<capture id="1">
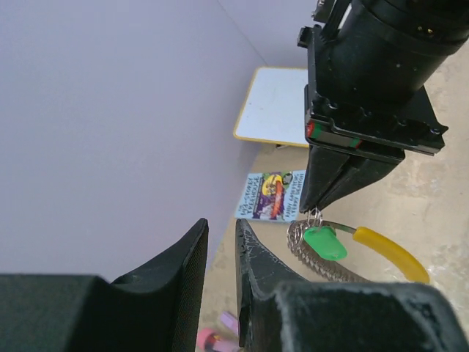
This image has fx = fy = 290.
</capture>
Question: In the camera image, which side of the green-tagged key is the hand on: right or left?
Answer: left

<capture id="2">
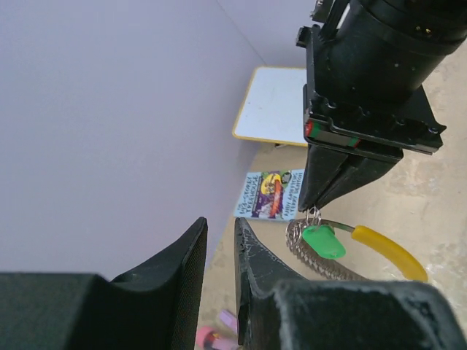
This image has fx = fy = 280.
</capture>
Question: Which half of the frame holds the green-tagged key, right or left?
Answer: right

